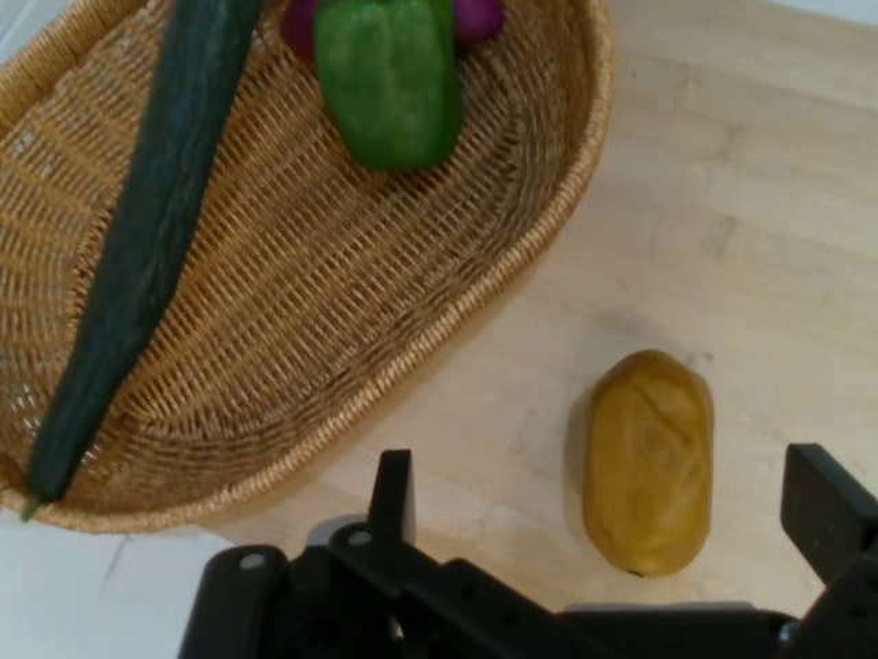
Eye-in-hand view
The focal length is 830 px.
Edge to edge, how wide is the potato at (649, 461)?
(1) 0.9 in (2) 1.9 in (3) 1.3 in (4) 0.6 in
2
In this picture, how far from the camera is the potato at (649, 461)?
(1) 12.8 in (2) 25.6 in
1
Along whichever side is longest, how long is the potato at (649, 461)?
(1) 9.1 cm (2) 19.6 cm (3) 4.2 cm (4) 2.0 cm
1
